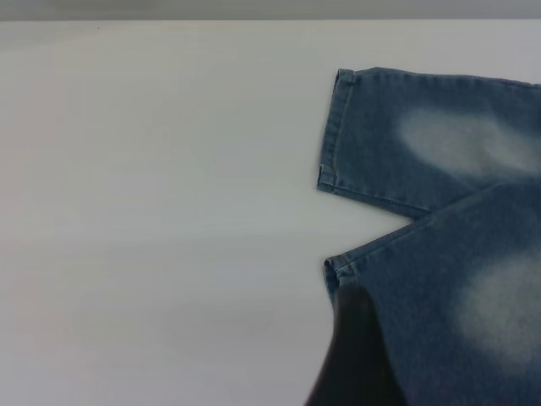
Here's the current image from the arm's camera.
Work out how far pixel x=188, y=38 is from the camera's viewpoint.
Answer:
27.2 inches or so.
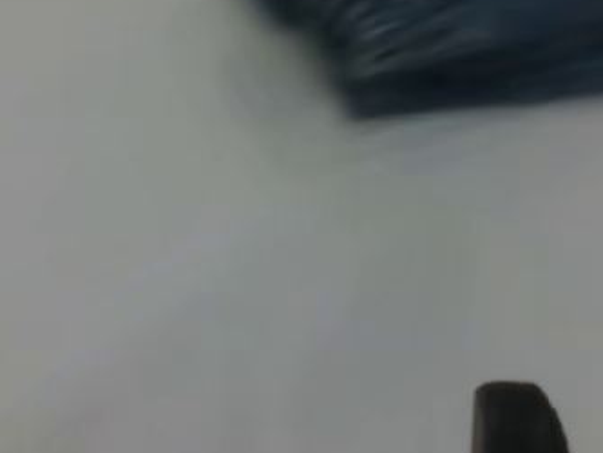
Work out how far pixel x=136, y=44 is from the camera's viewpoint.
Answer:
20.5 inches or so.
